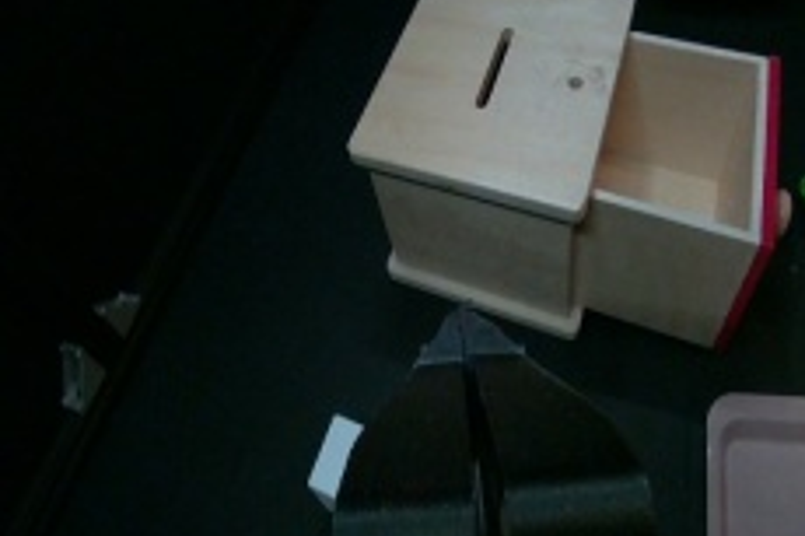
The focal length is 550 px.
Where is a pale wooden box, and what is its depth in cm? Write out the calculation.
Pixel: (537, 159)
Opposite edges: (375, 90), (776, 224)
Span in pixels = sqrt((776 - 375)**2 + (224 - 90)**2) = 423 px
Real span ~ 24.4 cm
Depth = focal length * real span / span in pixels = 550 * 24.4 / 423 = 31.7 cm
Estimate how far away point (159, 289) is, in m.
0.462
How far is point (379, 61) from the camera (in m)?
0.568
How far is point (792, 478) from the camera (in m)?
0.316
